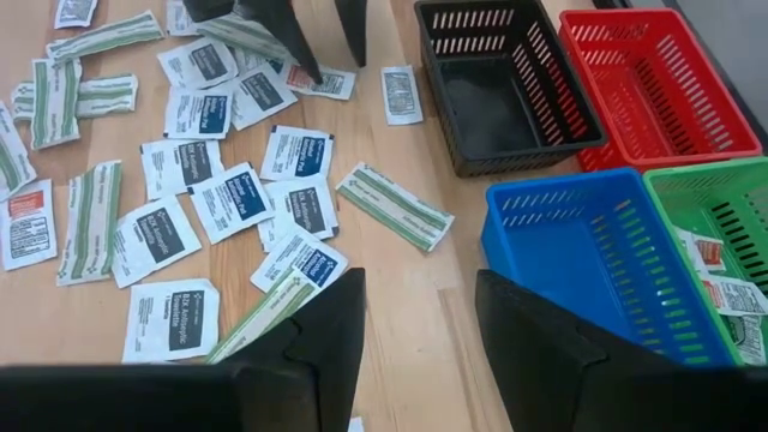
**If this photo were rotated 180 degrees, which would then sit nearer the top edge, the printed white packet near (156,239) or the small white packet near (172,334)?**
the small white packet

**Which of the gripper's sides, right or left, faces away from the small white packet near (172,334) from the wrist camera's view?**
right

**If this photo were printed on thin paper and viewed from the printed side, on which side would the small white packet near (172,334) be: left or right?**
left

